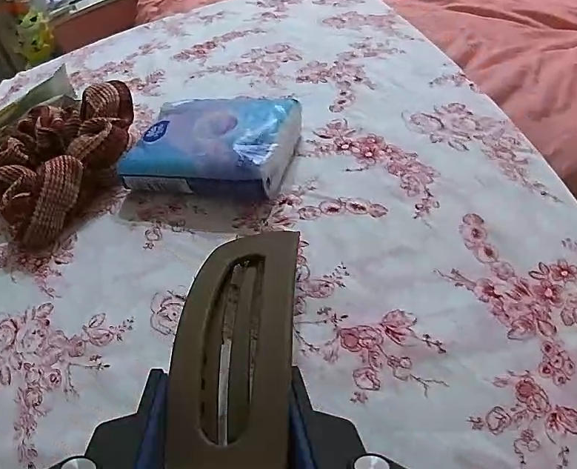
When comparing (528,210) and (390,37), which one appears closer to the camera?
(528,210)

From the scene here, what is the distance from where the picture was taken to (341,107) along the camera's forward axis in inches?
8.76

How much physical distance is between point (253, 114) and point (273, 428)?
0.134m

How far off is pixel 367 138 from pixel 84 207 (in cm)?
13.6

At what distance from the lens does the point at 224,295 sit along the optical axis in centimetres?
13.0

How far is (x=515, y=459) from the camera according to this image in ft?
0.334

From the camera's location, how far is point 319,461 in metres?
0.078

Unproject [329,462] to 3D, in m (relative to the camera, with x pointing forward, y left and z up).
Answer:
(0.078, -0.009, -0.042)

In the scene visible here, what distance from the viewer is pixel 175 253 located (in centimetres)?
17.3

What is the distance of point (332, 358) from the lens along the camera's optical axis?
13.3 centimetres

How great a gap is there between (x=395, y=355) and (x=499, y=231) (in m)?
0.063

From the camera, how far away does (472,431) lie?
110mm

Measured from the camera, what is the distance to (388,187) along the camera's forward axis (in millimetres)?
178

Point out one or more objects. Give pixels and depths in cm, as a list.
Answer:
- brown slotted hair clip (235, 321): 12.3 cm
- blue tissue pack (221, 151): 17.7 cm
- brown woven scrunchie (58, 158): 19.0 cm
- coral-covered bed (524, 10): 86.9 cm

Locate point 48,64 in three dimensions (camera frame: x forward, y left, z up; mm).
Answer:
(373, 223, 168)

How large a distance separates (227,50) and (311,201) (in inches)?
6.69

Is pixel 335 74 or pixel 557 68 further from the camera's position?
pixel 557 68

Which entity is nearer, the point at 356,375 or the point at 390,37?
the point at 356,375
